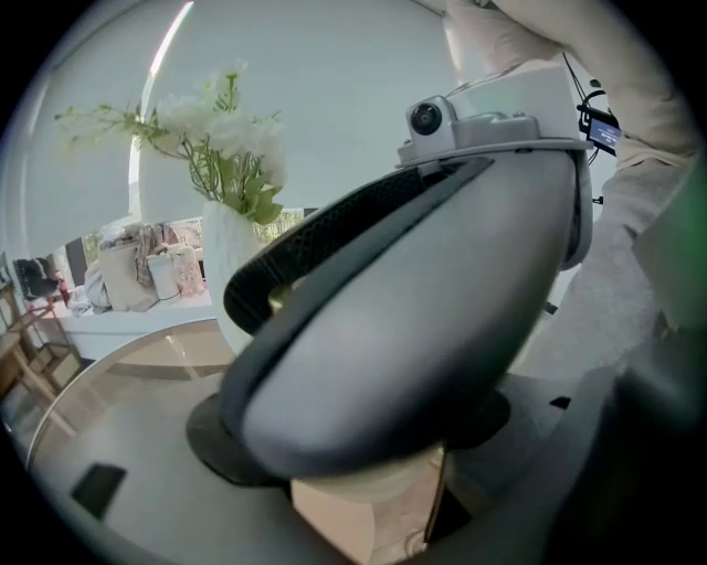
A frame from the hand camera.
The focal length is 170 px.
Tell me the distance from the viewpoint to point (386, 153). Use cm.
About 67.0 cm from the camera.
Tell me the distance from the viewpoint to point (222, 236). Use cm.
About 13.9 cm from the camera.
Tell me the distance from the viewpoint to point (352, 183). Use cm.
About 67.3 cm from the camera.
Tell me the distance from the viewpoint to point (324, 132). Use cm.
About 55.7 cm from the camera.
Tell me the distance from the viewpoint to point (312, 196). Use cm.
About 63.8 cm from the camera.
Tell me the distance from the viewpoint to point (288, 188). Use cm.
About 59.5 cm from the camera.
